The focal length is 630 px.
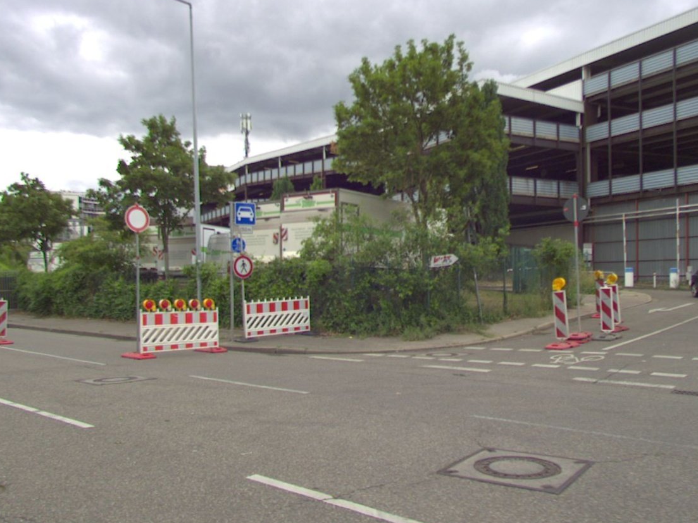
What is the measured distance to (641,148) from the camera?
48.5m

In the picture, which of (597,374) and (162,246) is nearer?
(597,374)

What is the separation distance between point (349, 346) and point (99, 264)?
20304 millimetres

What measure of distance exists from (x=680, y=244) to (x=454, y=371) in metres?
35.5

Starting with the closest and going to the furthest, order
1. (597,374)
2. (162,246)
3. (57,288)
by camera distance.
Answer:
1. (597,374)
2. (162,246)
3. (57,288)

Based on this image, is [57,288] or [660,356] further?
[57,288]

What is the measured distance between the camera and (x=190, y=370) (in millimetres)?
11060

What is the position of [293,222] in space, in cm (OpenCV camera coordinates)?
(-194, -130, 2196)

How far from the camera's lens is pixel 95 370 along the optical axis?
11.2 metres

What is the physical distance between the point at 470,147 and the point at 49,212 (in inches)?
989

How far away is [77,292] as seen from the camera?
2986cm

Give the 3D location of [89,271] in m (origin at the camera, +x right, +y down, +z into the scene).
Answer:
(-12.03, 0.46, 29.27)

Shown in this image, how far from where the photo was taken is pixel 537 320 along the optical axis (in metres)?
18.5

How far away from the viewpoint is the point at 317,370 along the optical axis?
11.0 m

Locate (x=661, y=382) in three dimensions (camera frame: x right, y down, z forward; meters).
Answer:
(4.56, 1.73, 9.19)

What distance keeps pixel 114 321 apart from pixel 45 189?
1599 cm

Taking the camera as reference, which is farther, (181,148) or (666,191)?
(666,191)

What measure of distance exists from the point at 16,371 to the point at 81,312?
19.7 meters

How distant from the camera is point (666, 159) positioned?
1999 inches

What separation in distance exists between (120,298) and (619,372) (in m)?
21.5

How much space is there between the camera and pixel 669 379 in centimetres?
942

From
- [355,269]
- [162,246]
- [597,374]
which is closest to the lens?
[597,374]

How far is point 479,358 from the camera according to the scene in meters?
12.3
